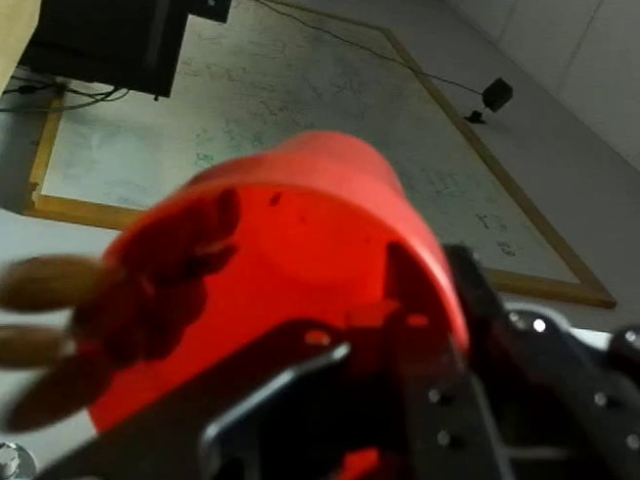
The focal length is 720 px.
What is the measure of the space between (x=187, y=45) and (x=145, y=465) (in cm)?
159.0

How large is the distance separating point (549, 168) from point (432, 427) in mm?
1627

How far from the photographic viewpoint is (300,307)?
173mm

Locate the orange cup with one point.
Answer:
(290, 262)

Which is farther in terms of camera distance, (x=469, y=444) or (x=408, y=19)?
(x=408, y=19)

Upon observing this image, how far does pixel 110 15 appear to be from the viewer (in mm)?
1095

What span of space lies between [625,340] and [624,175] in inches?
68.07

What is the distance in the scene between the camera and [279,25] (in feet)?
6.134

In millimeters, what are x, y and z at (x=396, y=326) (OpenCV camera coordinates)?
(13, 15, 127)

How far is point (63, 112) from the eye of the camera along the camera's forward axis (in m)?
1.151

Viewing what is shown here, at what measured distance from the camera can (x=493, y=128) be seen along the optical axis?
5.707 feet

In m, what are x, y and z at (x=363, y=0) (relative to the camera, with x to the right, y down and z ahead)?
(0.135, -0.765, 2.287)

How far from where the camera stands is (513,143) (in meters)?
1.705

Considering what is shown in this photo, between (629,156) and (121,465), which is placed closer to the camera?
(121,465)

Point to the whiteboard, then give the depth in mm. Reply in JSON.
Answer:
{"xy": [280, 104], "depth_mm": 1487}

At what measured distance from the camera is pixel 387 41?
2.027 m

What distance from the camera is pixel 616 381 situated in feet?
0.342

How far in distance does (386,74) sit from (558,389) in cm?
178.7

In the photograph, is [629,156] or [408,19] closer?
[629,156]
